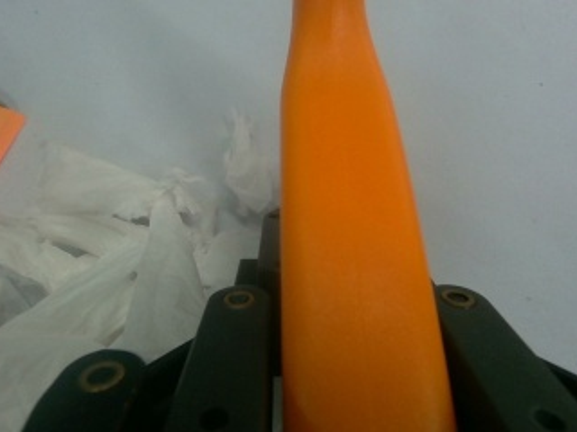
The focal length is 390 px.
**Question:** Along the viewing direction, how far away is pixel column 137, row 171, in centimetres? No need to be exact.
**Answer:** 14 centimetres

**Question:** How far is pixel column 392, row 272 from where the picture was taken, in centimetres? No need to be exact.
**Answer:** 7 centimetres

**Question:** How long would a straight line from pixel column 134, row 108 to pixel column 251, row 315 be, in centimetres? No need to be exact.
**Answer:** 12 centimetres

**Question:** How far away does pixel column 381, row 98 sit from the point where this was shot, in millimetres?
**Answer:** 87 millimetres

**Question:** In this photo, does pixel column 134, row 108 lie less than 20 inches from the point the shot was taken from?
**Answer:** yes

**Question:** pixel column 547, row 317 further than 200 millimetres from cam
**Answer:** no

